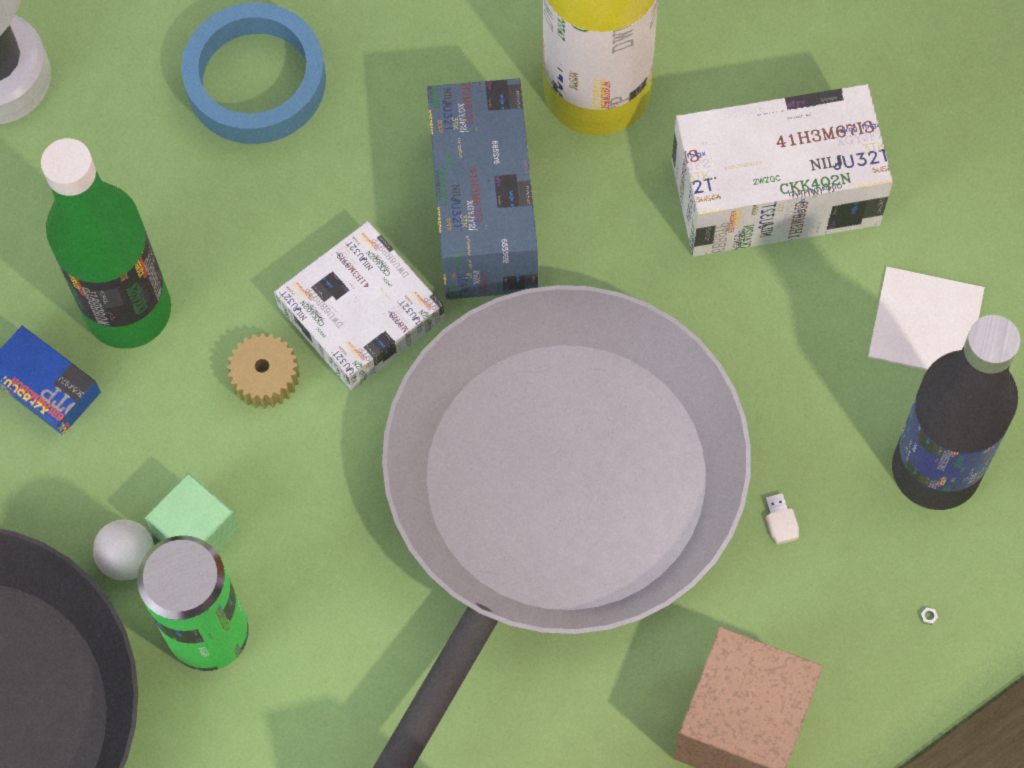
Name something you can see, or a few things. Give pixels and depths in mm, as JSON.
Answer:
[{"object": "can", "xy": [193, 602], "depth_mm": 1493}, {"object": "box", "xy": [780, 170], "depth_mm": 1657}]

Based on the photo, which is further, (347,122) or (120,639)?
(347,122)

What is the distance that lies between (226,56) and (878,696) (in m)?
0.64

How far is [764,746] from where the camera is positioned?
4.970ft

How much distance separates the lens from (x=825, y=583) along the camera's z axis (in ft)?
5.35

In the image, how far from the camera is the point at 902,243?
171.5 cm

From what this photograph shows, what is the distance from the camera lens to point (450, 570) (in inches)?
63.50

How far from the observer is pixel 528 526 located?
5.389 ft

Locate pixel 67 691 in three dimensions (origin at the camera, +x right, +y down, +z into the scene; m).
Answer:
(-0.288, 0.199, 1.608)

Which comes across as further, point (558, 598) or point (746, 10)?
point (746, 10)

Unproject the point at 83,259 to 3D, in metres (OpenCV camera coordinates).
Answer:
(-0.269, -0.078, 1.561)

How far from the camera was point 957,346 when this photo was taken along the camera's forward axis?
66.30 inches

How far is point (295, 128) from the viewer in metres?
1.75

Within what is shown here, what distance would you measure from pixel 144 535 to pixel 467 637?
22.4 cm

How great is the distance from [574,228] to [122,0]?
1.221ft

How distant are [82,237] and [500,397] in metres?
0.31

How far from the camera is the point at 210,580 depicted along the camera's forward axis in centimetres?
149.8
